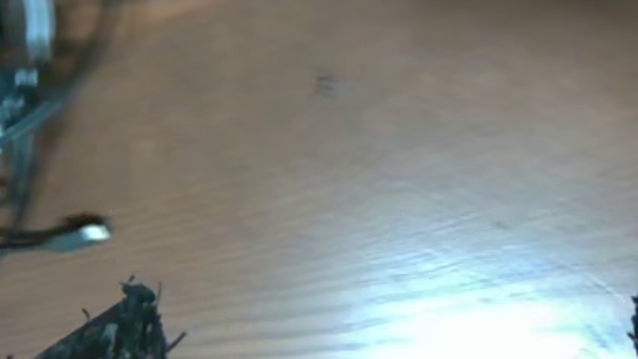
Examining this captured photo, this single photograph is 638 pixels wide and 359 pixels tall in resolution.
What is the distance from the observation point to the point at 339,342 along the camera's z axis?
0.252 metres

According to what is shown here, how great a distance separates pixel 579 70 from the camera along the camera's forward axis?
20.3 cm

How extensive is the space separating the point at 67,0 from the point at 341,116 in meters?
0.147

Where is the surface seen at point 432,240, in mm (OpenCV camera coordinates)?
(49, 26, 232)

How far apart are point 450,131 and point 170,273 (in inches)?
5.80

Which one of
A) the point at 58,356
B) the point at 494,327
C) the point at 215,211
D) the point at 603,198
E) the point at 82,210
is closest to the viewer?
the point at 58,356

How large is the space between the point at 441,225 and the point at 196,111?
122 mm

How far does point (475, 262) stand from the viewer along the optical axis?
8.95 inches

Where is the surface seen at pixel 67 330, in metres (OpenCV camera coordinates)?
(-0.124, 0.075, 0.298)

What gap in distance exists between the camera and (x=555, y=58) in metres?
0.205

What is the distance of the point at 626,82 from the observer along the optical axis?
198 millimetres

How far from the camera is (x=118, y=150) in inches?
10.80

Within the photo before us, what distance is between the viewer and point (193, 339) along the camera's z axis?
27.5cm

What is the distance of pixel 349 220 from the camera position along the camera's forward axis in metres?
0.242

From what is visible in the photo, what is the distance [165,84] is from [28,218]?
0.340 feet

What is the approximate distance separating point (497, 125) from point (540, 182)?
29 mm

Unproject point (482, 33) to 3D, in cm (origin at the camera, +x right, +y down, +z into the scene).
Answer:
(6.6, -5.9, 21.3)

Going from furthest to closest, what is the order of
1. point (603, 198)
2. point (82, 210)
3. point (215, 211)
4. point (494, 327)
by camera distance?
1. point (82, 210)
2. point (215, 211)
3. point (494, 327)
4. point (603, 198)

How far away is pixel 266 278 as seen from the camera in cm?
25.9

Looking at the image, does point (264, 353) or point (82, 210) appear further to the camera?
point (82, 210)

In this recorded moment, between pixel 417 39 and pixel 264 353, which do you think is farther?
pixel 264 353

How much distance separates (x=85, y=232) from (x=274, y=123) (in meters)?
0.112

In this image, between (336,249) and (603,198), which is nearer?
(603,198)
